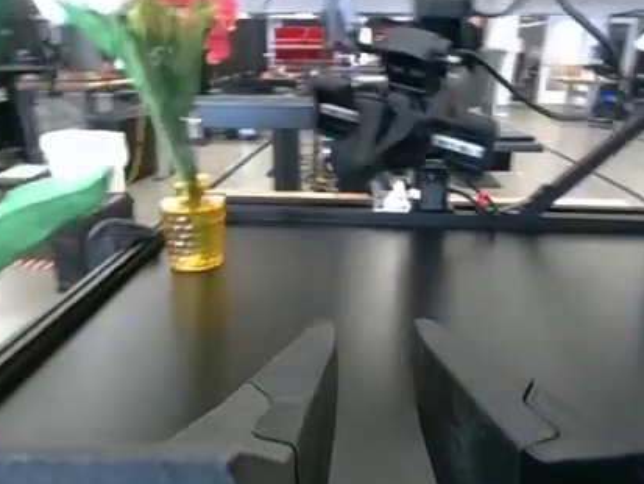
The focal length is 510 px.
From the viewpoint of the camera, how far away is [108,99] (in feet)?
14.558

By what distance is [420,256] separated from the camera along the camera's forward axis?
2.058ft

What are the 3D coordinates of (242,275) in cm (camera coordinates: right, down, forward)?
(-8.9, 3.8, 56.9)

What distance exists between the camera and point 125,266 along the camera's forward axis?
0.571m

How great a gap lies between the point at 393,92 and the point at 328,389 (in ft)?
1.438

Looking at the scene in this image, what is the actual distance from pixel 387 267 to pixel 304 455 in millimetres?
539

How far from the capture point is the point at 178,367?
1.306 feet

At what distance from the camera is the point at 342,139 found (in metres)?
0.527

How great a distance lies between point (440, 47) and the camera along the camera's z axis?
44.5 centimetres

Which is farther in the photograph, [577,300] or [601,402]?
[577,300]

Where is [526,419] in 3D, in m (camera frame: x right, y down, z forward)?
(0.026, 0.022, 0.063)

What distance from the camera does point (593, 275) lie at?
573mm

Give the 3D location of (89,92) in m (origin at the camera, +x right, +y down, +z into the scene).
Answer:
(-2.013, -1.291, 4.410)

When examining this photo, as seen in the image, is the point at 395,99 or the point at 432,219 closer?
the point at 395,99

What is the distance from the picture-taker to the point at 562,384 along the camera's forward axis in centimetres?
38.1

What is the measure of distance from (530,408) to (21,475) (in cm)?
5.8

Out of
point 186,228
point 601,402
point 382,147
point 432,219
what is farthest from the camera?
point 432,219

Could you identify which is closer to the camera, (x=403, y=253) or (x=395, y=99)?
(x=395, y=99)

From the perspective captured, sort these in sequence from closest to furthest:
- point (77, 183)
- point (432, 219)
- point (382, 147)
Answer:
point (77, 183) < point (382, 147) < point (432, 219)

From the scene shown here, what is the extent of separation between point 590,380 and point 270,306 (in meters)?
0.287

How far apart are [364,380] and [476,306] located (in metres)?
0.173

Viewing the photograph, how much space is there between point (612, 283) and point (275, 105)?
2.392 feet

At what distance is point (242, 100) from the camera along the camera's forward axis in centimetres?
107.8
